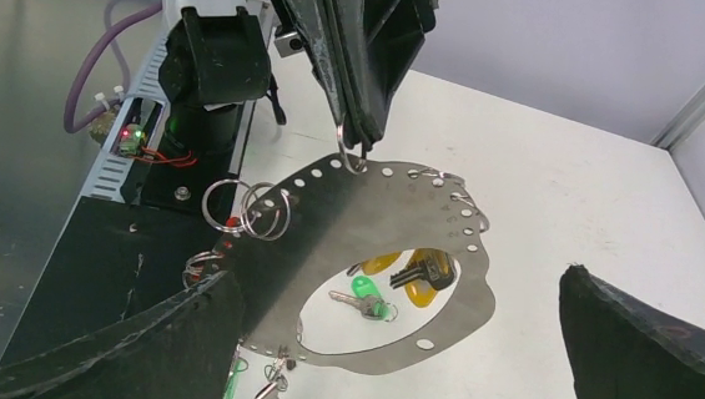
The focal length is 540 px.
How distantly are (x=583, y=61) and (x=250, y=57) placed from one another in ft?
1.928

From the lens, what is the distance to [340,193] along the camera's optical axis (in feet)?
0.598

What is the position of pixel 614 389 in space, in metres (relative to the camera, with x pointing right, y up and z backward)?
(0.053, -0.039, -0.104)

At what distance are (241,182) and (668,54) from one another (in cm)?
69.8

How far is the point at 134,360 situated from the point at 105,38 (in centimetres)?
62.5

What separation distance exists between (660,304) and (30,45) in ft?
2.538

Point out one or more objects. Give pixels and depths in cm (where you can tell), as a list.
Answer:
- keyring (389,312)
- black-capped key (427,271)
- green-capped key (363,292): 50.9 cm

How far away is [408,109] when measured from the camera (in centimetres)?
73.4

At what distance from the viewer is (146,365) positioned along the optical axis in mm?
97

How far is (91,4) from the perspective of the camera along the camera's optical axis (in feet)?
2.224

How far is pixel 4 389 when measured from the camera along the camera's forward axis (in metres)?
0.074

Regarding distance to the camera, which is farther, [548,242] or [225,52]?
[548,242]

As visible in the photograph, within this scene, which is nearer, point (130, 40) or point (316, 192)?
point (316, 192)

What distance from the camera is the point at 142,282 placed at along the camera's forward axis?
0.458 metres

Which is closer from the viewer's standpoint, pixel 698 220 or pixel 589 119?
pixel 698 220

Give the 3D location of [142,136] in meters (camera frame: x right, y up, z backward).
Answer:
(-0.208, 0.062, -0.562)

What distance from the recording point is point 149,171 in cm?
53.4

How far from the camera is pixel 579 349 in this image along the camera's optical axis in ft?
0.411
